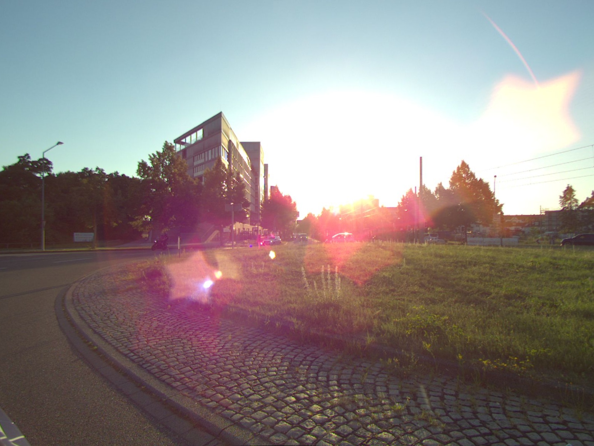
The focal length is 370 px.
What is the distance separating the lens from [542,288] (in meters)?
7.54

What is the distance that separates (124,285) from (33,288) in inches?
101

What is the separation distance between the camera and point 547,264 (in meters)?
11.4

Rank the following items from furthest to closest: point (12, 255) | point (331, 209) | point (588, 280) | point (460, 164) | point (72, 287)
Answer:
point (331, 209), point (460, 164), point (12, 255), point (72, 287), point (588, 280)

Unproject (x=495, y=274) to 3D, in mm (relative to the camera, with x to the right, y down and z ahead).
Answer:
(4900, 1241, 9396)

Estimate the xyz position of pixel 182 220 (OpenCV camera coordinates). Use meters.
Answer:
(-14.60, -0.30, 46.59)

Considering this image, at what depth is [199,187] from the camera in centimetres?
5112

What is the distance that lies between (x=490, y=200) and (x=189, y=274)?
227 feet

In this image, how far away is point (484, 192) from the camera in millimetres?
67450

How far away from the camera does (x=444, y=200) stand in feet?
232

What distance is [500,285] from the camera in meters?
7.95

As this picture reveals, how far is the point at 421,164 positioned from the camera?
37039 mm

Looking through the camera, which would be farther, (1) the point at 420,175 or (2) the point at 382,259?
(1) the point at 420,175

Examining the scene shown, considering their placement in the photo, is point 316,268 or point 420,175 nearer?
point 316,268

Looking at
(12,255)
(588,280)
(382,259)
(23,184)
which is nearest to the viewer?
(588,280)

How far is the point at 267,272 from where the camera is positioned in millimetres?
10223

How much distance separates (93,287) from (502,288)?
30.7ft

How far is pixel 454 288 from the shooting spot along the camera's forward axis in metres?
7.42

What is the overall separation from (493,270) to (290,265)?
6023mm

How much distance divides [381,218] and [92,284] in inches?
2927

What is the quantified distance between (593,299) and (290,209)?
243 feet

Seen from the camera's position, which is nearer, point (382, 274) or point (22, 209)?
point (382, 274)

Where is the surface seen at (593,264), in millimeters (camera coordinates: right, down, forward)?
(8650, 1159, 11248)
